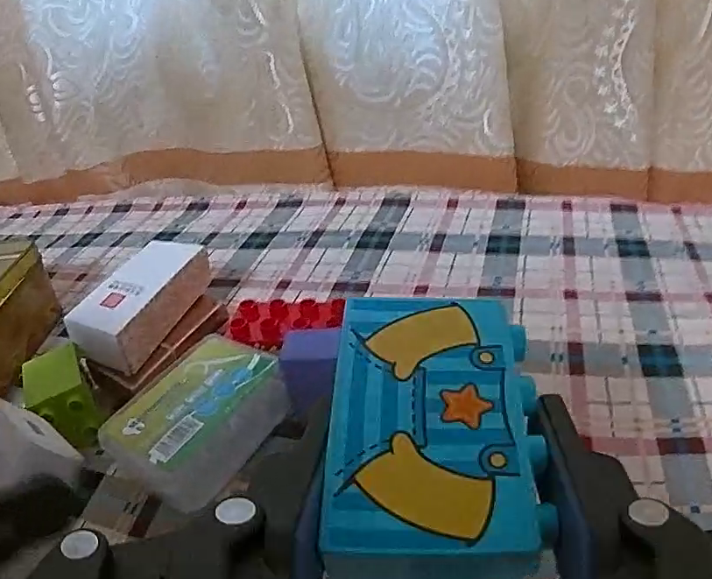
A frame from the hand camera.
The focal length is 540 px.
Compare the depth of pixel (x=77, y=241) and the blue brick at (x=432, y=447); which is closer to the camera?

The blue brick at (x=432, y=447) is nearer the lens.

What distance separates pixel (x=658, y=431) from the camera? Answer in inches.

Depth: 7.6in.

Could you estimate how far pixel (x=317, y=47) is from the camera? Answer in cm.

Roughly 37.0cm.

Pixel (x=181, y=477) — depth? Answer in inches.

Somewhere near 7.2in.

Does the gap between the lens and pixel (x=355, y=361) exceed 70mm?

yes

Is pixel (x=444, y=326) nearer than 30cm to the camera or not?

yes

